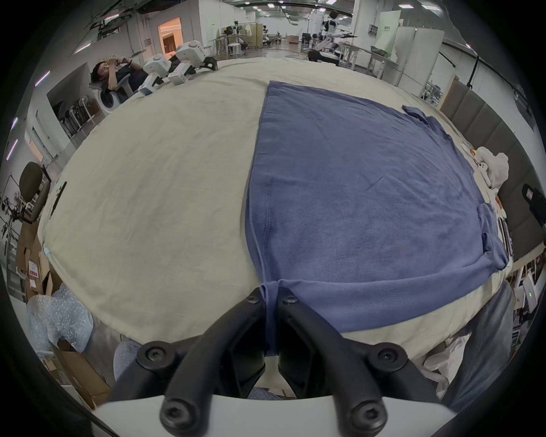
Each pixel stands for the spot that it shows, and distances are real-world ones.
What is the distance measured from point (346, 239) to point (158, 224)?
184 millimetres

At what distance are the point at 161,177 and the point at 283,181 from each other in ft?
0.496

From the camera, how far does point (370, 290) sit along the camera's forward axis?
11.5 centimetres

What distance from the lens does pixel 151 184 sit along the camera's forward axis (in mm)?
160

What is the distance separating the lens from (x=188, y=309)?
10.7 cm

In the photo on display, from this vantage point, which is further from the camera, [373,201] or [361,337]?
[373,201]

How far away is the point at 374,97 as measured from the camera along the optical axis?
34.2 cm

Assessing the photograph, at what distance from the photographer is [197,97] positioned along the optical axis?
28.6cm

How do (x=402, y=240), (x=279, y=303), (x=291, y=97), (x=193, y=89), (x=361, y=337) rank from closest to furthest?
1. (x=279, y=303)
2. (x=361, y=337)
3. (x=402, y=240)
4. (x=291, y=97)
5. (x=193, y=89)

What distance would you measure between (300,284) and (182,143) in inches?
9.28

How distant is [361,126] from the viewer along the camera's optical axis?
0.758ft

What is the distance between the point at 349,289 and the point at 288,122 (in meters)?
0.232

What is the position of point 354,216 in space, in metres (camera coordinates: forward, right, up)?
(0.151, 0.083, 0.002)

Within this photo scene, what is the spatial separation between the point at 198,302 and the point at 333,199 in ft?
0.517

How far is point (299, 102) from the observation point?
0.845 feet

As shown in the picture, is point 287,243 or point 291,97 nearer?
point 287,243

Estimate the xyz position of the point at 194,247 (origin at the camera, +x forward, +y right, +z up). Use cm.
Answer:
(13.0, -6.9, -2.5)

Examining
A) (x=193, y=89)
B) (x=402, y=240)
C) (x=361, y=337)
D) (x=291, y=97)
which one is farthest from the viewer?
(x=193, y=89)

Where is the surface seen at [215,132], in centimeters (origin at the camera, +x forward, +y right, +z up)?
(20.3, -8.4, 12.5)

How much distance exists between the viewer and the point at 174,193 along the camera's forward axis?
6.07 inches

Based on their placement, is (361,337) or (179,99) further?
(179,99)

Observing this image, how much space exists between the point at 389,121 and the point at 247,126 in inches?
12.86

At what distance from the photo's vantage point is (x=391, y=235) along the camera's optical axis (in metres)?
0.142
